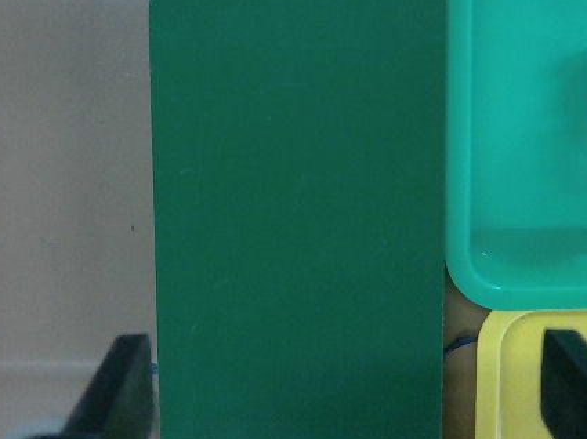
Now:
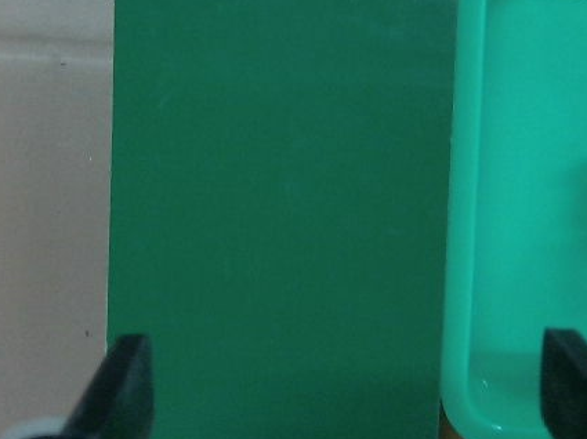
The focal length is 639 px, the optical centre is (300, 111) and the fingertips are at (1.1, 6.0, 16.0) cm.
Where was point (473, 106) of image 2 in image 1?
[464, 9]
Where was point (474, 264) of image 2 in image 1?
[471, 152]
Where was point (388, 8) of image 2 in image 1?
out of view
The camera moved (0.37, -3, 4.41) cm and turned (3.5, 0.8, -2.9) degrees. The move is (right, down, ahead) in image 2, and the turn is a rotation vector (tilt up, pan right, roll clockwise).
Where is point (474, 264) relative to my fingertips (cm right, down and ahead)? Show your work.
Same point in image 1: (471, 152)
Lens distortion: small
Without the rotation = (471, 152) rotated by (-3.5, -0.8, 2.9) degrees = (459, 200)
Parallax in y = 200 - 264 = -64 px
Pixels from centre = 200 - 111 = 89 px
Depth = (focal length × move down - pixels from centre × move ahead) / parallax = (639 × (-3) - 89 × 4.41) / (-64) = (-1917 - 392.49) / (-64) = -2309.49 / (-64) = 36.1 cm
Right of the camera = (x - centre x) × depth / focal length = (474 - 300) × 36.1 / 639 = 9.8 cm
Down from the camera = (y - centre y) × depth / focal length = (264 - 111) × 36.1 / 639 = 8.6 cm
Offset = (right, down, depth) - fingertips = (9.8, 8.6, 36.1) - (1.1, 6.0, 16.0) = (8.7, 2.6, 20.1) cm
Would the fingertips close on that exact spot? no
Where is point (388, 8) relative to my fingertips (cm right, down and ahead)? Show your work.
Same point in image 1: out of view, so can't triangulate
Depth ≈ 27.5 cm
Right of the camera = (x - centre x) × depth / focal length = (388 - 300) × 27.5 / 639 = 3.8 cm
Down from the camera = (y - centre y) × depth / focal length = (8 - 111) × 27.5 / 639 = -4.4 cm
Offset = (right, down, depth) - fingertips = (3.8, -4.4, 27.5) - (1.1, 6.0, 16.0) = (2.7, -10.4, 11.5) cm
Would the fingertips close on that exact spot? no
